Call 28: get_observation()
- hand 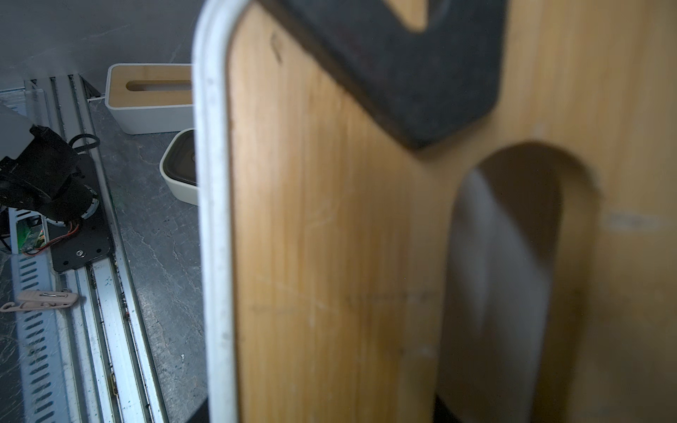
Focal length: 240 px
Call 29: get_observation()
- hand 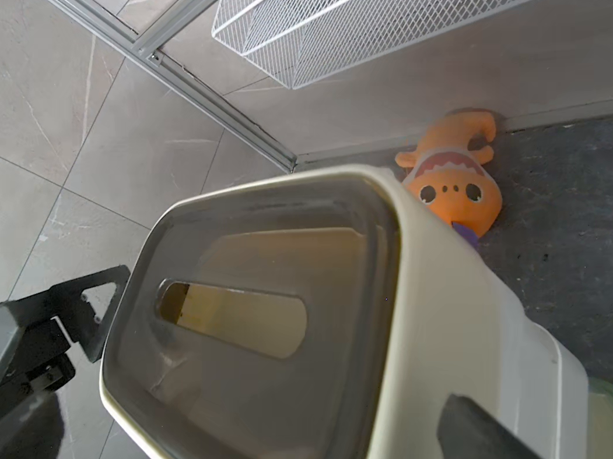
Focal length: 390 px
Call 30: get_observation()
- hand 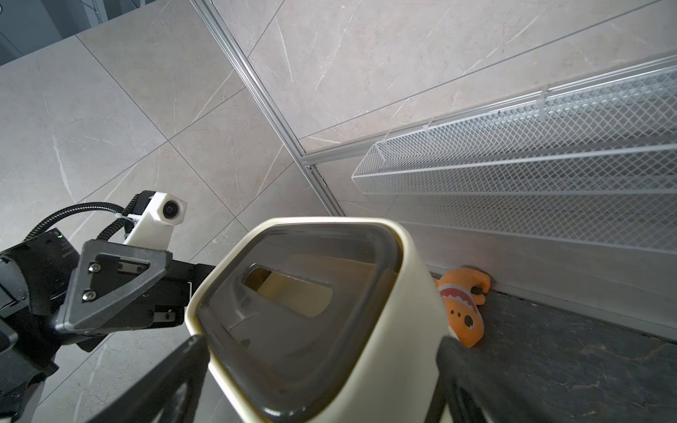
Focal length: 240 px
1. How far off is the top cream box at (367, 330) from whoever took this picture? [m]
Looks like 0.096 m.
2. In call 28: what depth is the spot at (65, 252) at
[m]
0.351 m or so.
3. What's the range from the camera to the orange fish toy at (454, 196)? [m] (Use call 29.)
Close to 0.518 m.
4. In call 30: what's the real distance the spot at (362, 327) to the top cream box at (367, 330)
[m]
Around 0.002 m, point to point.
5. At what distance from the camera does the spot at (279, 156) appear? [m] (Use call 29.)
About 0.933 m from the camera.
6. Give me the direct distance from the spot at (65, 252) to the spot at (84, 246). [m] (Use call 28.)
0.024 m
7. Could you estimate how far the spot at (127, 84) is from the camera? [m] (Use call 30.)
Roughly 0.550 m.
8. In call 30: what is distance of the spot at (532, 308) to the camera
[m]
That's 0.507 m.
